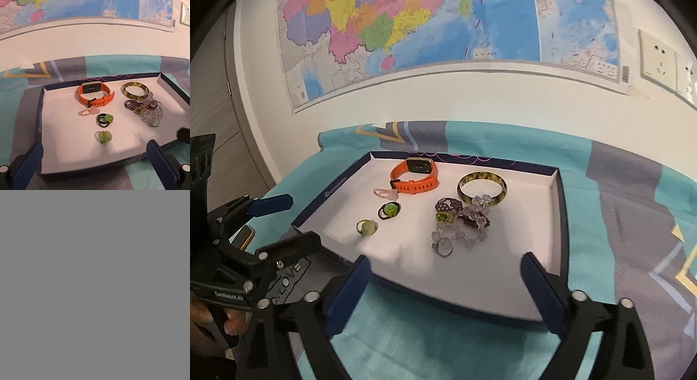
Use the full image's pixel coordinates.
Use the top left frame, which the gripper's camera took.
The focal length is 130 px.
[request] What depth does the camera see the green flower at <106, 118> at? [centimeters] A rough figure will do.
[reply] Around 20 centimeters
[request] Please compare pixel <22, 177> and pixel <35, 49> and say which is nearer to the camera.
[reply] Pixel <22, 177>
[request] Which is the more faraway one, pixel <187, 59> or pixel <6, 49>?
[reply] Pixel <187, 59>
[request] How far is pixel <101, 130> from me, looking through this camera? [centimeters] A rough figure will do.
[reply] Around 20 centimeters
